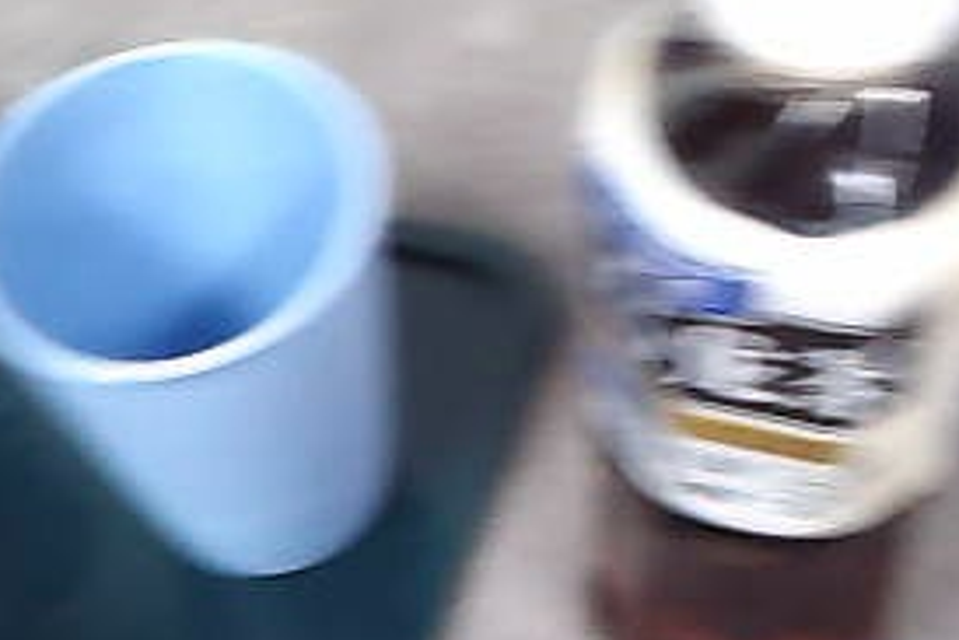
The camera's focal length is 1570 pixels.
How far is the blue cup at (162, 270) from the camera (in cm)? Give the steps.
Actual size ≈ 11.0 cm
Opposite edges: (162, 47), (162, 533)
Apparent size = 533 − 47 = 486 px
Depth = focal length × actual size / apparent size = 1570 × 11.0 / 486 = 35.5 cm
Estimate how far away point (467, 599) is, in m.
0.372
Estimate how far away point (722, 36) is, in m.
0.206
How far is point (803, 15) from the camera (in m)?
0.193
